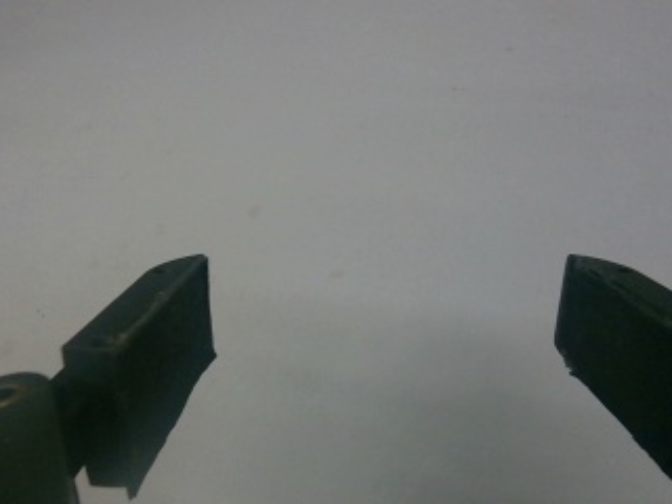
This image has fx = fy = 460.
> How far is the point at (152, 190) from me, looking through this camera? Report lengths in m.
0.252 meters
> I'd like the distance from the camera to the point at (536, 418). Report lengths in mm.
145 millimeters
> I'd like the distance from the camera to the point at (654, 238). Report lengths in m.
0.181 meters
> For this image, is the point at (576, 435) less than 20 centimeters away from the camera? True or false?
true
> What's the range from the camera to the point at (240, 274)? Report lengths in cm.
20.3 centimeters
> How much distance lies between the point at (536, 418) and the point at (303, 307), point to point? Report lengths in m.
0.093 meters
